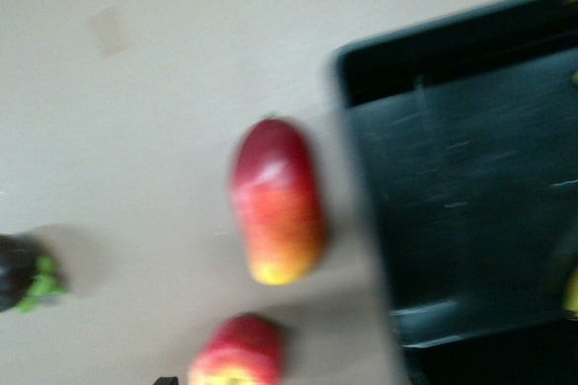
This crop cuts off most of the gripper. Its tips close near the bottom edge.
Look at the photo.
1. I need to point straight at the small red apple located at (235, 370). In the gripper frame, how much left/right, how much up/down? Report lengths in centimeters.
5.1 centimeters to the left and 4.5 centimeters down
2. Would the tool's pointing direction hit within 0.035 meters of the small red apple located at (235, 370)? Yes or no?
no
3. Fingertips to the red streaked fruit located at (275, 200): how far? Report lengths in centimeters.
~12.5 centimeters
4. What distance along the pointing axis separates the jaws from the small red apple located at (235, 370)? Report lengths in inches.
~4.4 inches
